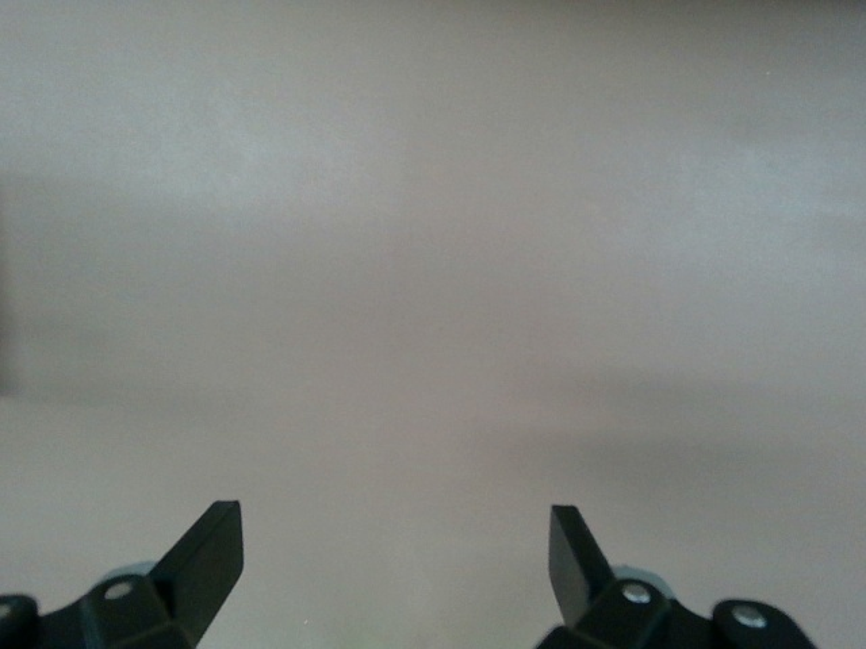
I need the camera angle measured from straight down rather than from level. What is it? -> 10°.
